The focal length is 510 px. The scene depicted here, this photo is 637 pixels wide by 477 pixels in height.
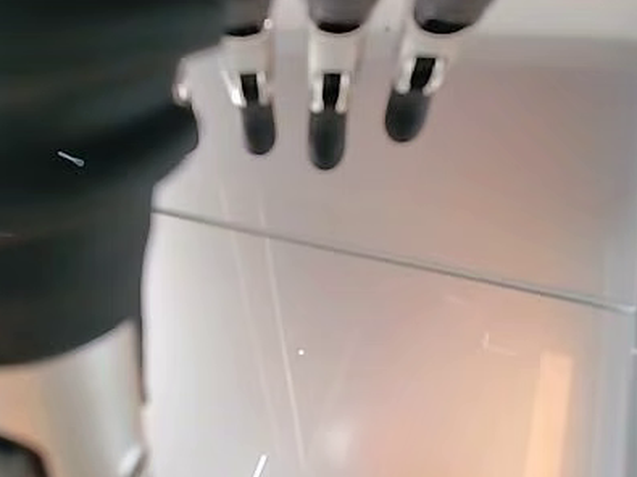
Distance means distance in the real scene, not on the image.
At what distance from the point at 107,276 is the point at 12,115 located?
24 mm

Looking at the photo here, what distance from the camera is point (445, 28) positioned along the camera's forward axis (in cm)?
12.8

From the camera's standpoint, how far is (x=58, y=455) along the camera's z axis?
2.73 inches

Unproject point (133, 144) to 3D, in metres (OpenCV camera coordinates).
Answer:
(-0.023, -0.011, 0.061)

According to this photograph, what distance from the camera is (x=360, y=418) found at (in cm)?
48.5

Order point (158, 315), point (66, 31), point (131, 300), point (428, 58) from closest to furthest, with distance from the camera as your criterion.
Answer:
point (66, 31) < point (131, 300) < point (428, 58) < point (158, 315)

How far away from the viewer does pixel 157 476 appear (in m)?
0.458

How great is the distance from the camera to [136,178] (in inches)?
2.48

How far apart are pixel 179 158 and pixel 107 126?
11 millimetres

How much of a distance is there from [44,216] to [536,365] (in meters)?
0.541

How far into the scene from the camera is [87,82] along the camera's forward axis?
0.173ft

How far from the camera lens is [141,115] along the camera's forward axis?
0.195 feet

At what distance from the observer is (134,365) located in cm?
7.6

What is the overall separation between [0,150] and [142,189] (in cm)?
1.7

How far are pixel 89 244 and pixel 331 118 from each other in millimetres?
149

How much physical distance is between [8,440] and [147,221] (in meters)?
0.037

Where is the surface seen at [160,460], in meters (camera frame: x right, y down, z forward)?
(-0.153, 0.216, 0.468)

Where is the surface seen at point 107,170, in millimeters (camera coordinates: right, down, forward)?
(-26, -8, 60)

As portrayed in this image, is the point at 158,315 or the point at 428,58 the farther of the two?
the point at 158,315

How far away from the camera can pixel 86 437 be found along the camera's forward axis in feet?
0.233

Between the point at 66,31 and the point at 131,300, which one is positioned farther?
the point at 131,300

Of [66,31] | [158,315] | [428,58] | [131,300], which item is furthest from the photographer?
[158,315]
